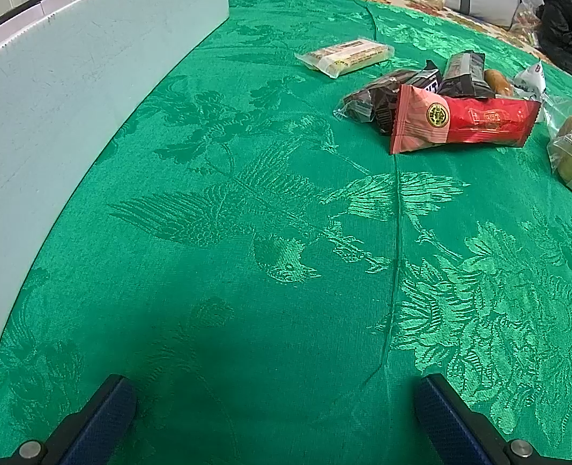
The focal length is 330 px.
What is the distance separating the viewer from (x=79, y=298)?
124mm

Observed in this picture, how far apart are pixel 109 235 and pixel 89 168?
0.062m

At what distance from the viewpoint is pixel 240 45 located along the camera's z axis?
0.296 m

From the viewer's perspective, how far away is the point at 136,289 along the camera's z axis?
128 mm

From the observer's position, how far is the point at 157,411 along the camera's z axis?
9.8 cm

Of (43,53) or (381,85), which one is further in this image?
(381,85)

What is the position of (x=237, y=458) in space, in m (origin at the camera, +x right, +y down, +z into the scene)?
(-0.016, 0.074, 0.090)

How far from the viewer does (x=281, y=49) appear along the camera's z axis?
0.947ft

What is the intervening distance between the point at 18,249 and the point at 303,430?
0.152 meters

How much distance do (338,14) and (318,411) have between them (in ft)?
1.576

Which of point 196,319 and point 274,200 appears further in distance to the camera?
point 274,200

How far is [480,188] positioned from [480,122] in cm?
4.2

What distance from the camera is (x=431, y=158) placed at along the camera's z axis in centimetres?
18.7

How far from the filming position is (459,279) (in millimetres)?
134

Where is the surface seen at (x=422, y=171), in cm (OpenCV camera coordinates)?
(7.8, -3.7, 17.8)

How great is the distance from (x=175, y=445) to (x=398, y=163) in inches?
6.98

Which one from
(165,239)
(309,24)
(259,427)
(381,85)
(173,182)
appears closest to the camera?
(259,427)

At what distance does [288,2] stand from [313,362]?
52.8 cm

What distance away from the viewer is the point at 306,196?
0.530ft

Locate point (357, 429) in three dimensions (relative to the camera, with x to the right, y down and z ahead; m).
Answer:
(0.026, 0.066, 0.097)

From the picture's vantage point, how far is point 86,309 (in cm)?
12.1

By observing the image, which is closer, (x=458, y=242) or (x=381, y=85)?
(x=458, y=242)

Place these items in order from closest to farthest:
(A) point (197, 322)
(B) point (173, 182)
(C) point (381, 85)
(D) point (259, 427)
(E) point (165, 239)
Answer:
(D) point (259, 427)
(A) point (197, 322)
(E) point (165, 239)
(B) point (173, 182)
(C) point (381, 85)
